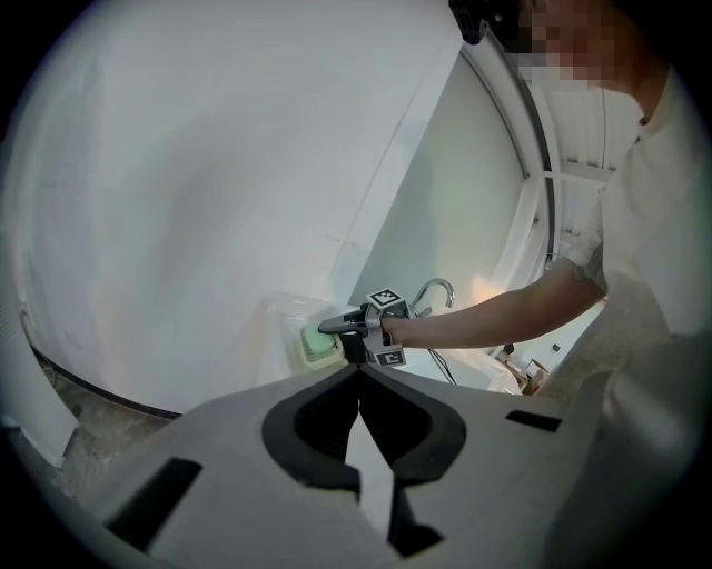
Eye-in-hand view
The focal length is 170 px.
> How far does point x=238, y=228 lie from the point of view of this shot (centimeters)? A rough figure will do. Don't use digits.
Thirty-four centimetres.
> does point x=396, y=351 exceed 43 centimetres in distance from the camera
No.
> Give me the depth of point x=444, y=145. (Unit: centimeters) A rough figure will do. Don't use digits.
Sixty-four centimetres.
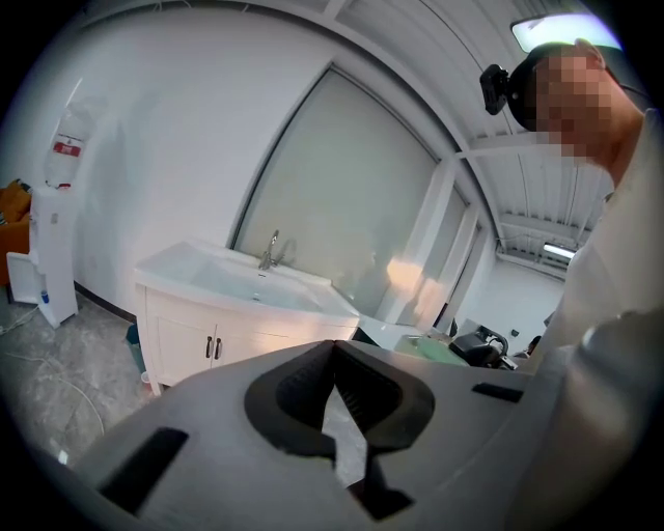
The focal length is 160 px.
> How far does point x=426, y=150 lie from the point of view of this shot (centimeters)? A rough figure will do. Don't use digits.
One hundred thirty-eight centimetres.
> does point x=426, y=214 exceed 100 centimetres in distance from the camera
Yes.
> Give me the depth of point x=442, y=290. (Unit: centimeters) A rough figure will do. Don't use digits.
One hundred ninety-six centimetres.
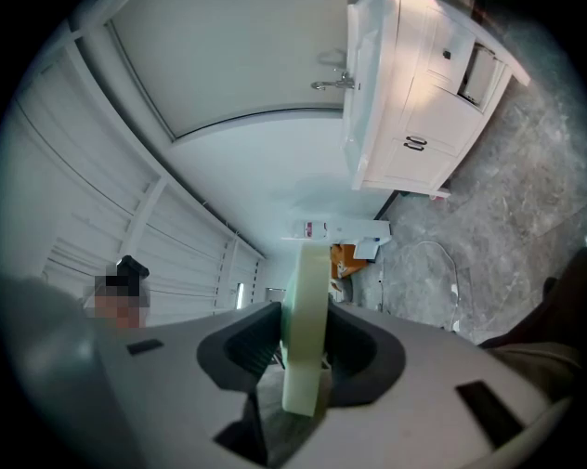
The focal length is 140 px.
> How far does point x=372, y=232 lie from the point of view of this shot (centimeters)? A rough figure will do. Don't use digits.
One hundred sixty-seven centimetres.
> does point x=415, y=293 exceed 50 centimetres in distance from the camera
Yes.
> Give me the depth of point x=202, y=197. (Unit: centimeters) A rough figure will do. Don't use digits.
One hundred ninety centimetres.
